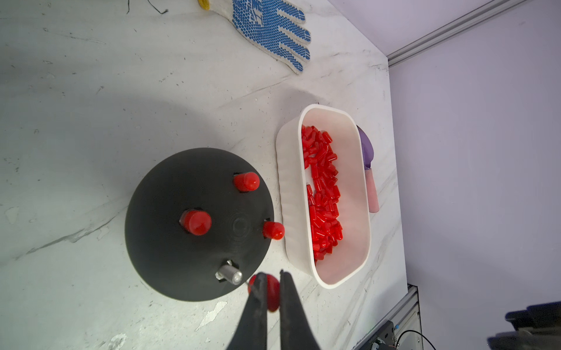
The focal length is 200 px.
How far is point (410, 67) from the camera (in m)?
0.661
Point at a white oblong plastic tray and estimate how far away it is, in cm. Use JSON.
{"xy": [342, 264], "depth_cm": 32.9}
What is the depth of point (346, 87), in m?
0.472
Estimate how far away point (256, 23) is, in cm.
30.0
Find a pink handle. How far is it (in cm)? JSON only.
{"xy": [375, 209], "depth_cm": 46.8}
